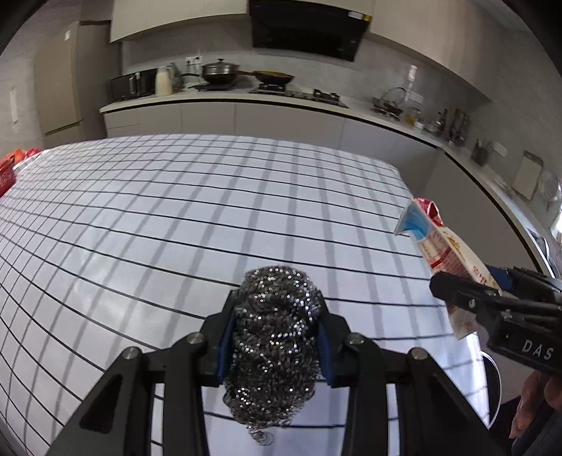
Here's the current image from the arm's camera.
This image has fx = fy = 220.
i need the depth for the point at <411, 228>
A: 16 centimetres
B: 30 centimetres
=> A
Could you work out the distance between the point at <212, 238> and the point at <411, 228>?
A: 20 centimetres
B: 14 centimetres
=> A
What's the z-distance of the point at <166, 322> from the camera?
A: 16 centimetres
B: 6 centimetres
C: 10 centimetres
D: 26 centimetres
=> A
